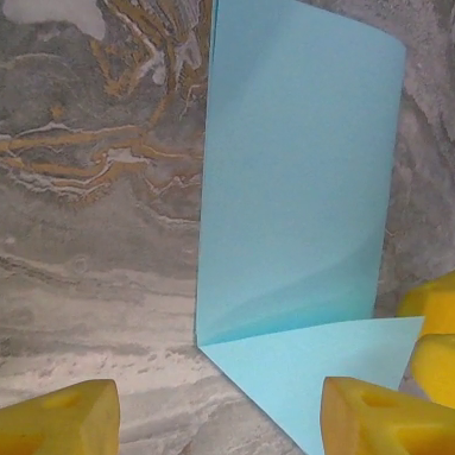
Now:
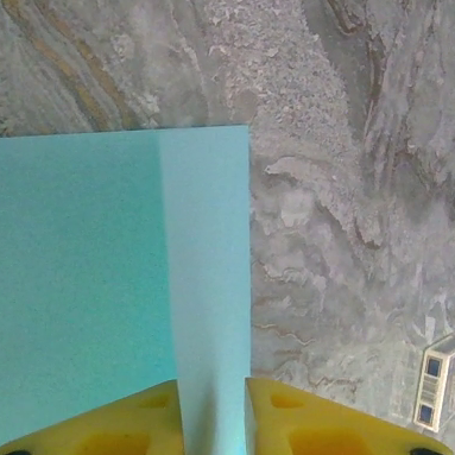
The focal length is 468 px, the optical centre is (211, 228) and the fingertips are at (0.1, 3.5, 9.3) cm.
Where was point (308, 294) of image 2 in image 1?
[394, 183]
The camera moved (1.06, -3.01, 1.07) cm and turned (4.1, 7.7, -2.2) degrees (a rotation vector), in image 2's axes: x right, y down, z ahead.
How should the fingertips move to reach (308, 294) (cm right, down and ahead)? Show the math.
Match in image 1: (394, 183)
Lens distortion: small
Corrected for the turn = (394, 183) rotated by (-4.1, -7.7, 2.2) degrees = (325, 223)
Disparity in y = 223 - 294 = -71 px
Pixels from centre = 223 - 228 = -5 px
Depth = (focal length · move down - pixels from centre · move ahead) / disparity = (468 · (-3.01) - (-5) · 1.07) / (-71) = (-1408.68 - (-5.35)) / (-71) = -1403.33 / (-71) = 19.8 cm
Right of the camera = (x - centre x) · depth / focal length = (308 - 211) · 19.8 / 468 = 4.1 cm
Down from the camera = (y - centre y) · depth / focal length = (294 - 228) · 19.8 / 468 = 2.8 cm
From the fingertips = (right, down, depth) - fingertips = (4.1, 2.8, 19.8) - (0.1, 3.5, 9.3) = (4.0, -0.7, 10.5) cm
Would the fingertips close on that exact spot? no
